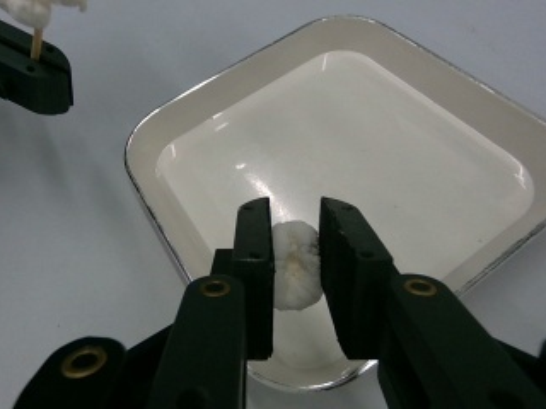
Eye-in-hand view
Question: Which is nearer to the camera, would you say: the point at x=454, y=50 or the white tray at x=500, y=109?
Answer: The white tray at x=500, y=109.

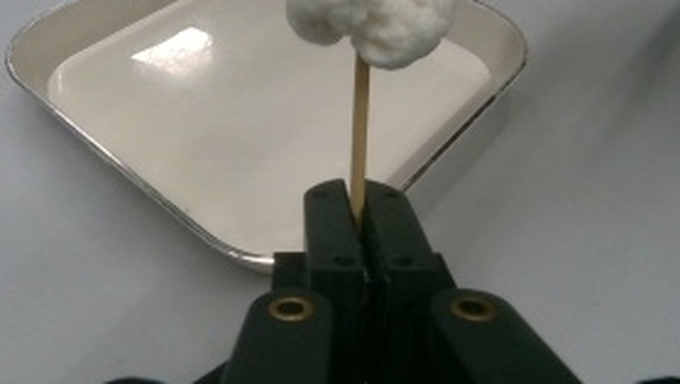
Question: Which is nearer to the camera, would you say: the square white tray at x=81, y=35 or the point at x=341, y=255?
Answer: The point at x=341, y=255.

